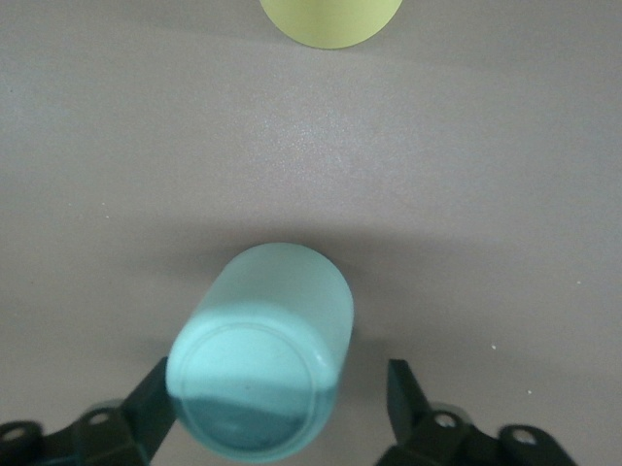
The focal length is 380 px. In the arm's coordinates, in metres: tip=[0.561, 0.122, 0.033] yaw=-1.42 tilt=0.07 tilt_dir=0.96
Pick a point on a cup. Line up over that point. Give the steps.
Cup: at (258, 354)
Spot straight below the gripper: (288, 371)
Offset right in the picture ≈ -0.003 m
Offset up in the picture ≈ 0.027 m
Picture right, in the arm's axes = (cos(yaw), sin(yaw)) = (cos(-1.42), sin(-1.42)) = (0.150, -0.989)
Picture up, in the arm's axes = (-sin(yaw), cos(yaw)) = (0.989, 0.150)
Move = offset right × picture right + offset up × picture up = -0.003 × (0.150, -0.989) + 0.027 × (0.989, 0.150) = (0.026, 0.007) m
Target = tip + move = (0.561, 0.122) + (0.026, 0.007) = (0.587, 0.129) m
Length of the move = √(0.026² + 0.007²) = 0.027 m
Lined up before moving (within 0.02 m)? 0.027 ≥ 0.02, so no
